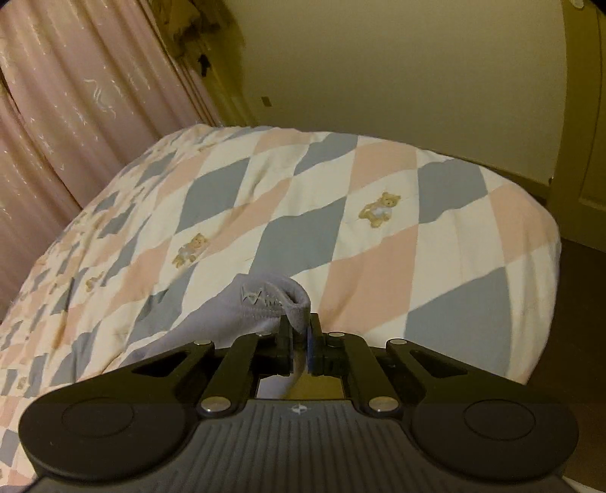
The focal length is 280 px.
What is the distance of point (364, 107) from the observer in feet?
4.58

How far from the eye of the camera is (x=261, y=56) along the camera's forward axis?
1500 mm

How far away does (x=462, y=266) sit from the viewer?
0.969 ft

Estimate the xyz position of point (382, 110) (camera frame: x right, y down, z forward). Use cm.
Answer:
(43.8, -79.7, 133.0)

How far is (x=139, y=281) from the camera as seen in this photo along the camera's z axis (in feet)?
1.67

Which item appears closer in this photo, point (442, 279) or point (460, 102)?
point (442, 279)

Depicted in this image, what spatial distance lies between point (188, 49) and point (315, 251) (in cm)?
182.3

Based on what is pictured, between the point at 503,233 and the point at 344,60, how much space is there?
1.35 metres

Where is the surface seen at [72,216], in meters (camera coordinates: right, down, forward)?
(-1.404, -0.264, 1.324)

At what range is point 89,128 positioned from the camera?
48.10 inches

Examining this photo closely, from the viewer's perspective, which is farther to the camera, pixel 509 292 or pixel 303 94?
pixel 303 94

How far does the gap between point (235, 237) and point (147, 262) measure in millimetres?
218

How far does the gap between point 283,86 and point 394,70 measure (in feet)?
2.69

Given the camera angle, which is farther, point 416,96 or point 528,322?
point 416,96

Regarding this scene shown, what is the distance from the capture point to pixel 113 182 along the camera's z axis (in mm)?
1040

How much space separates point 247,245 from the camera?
1.473ft

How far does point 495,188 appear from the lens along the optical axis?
1.177 feet
